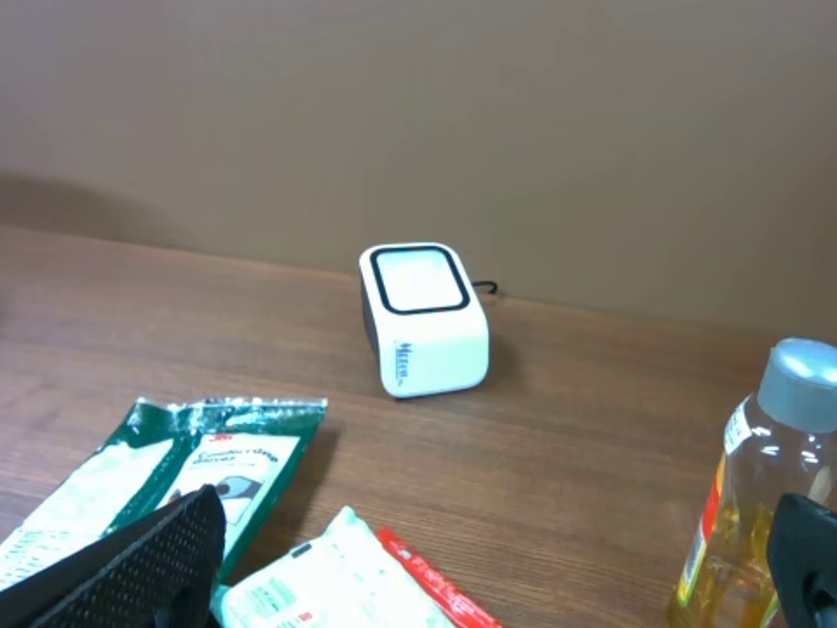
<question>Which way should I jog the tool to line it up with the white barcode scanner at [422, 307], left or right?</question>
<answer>left</answer>
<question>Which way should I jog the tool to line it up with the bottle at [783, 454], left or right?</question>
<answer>right</answer>
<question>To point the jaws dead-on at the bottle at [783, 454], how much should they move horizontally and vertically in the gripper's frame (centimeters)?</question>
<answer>11.0 centimeters right, 6.9 centimeters down</answer>
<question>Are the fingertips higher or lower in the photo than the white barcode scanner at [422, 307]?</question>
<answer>lower</answer>
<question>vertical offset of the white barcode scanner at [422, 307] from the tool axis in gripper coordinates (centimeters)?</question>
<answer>11.1 centimeters down</answer>
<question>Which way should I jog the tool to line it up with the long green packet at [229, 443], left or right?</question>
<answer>left</answer>
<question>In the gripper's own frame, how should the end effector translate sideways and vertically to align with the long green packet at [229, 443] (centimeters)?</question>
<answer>16.6 centimeters left, 14.6 centimeters down</answer>
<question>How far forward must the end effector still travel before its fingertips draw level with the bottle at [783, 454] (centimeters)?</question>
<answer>10.4 centimeters</answer>
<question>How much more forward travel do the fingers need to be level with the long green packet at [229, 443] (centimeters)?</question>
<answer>20.8 centimeters</answer>
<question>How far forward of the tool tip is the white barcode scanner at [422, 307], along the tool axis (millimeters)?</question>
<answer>337 millimeters</answer>
